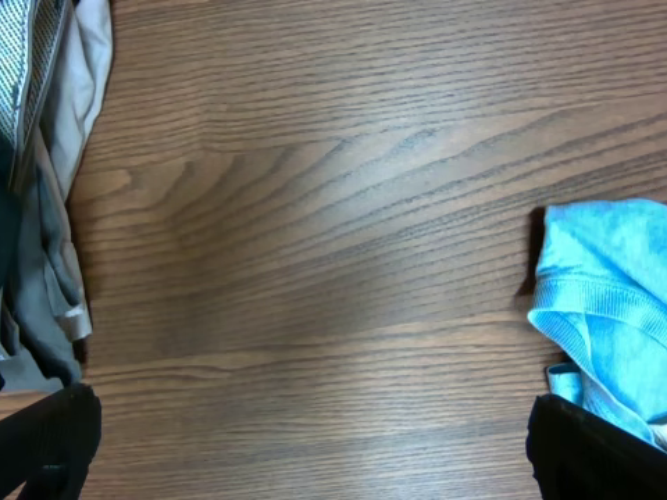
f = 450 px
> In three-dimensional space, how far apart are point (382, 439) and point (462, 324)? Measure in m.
0.092 m
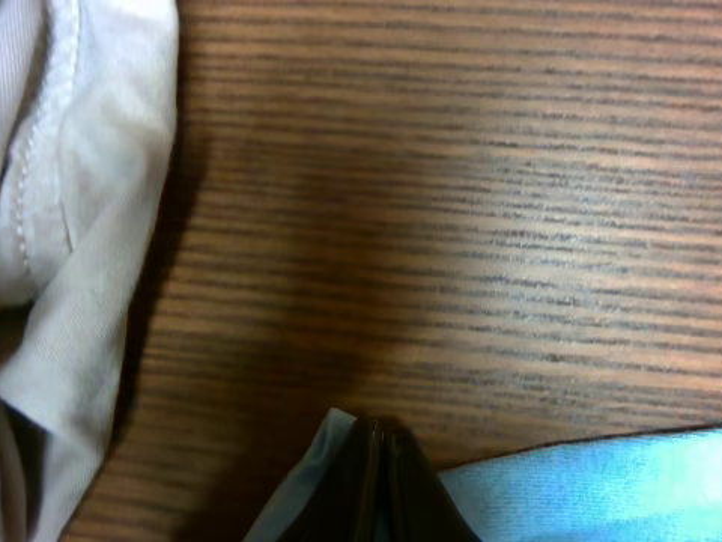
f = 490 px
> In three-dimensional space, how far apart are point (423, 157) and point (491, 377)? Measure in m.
0.046 m
